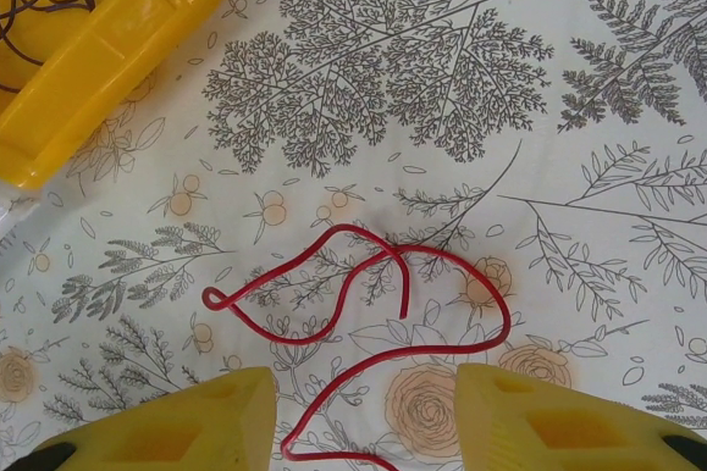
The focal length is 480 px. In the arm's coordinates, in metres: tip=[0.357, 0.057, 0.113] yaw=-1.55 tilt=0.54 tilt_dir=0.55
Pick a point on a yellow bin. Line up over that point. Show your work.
Yellow bin: pixel (22, 136)
Where the gripper would land: (435, 299)
Offset right in the image ≈ -0.158 m
Offset up in the image ≈ 0.068 m
Image right, in the arm's axes = (cos(yaw), sin(yaw)) = (cos(-1.55), sin(-1.55)) = (0.021, -1.000)
Image up, in the arm's axes = (-sin(yaw), cos(yaw)) = (1.000, 0.021)
Move = offset right * image right + offset up * image up = -0.158 * (0.021, -1.000) + 0.068 * (1.000, 0.021) = (0.065, 0.159) m
Target = tip + move = (0.357, 0.057) + (0.065, 0.159) = (0.422, 0.216) m
Distance to move = sqrt(0.065^2 + 0.159^2) = 0.172 m
Lined up to begin with (within 0.02 m)? 0.172 >= 0.02, so no
